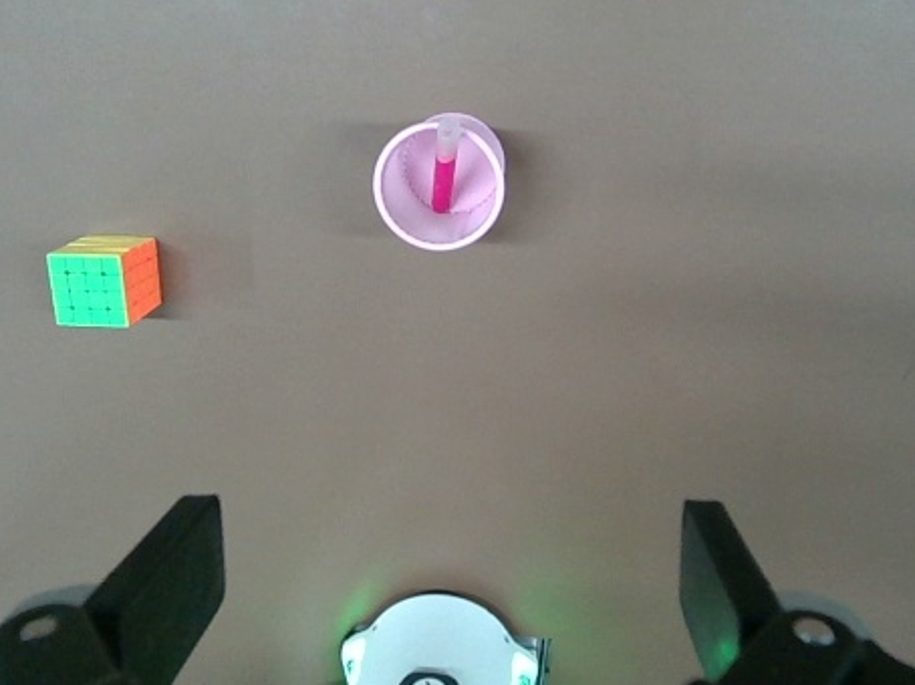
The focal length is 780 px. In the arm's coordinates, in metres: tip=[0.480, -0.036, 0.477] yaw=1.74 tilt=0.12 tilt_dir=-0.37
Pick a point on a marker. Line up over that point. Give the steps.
Marker: pixel (440, 174)
Where the gripper would land: (527, 213)
Gap right in the picture: about -0.062 m
Gap up in the picture: about 0.039 m
Picture right, in the arm's axes = (cos(yaw), sin(yaw)) = (cos(1.74), sin(1.74)) = (-0.168, 0.986)
Picture up, in the arm's axes = (-sin(yaw), cos(yaw)) = (-0.986, -0.168)
Move = gap right * picture right + gap up * picture up = -0.062 * (-0.168, 0.986) + 0.039 * (-0.986, -0.168) = (-0.028, -0.068) m
New position = tip + move = (0.480, -0.036) + (-0.028, -0.068) = (0.452, -0.104) m
Length of the move = sqrt((-0.028)^2 + (-0.068)^2) = 0.074 m
Lined up to begin with (within 0.02 m)? 0.074 >= 0.02, so no
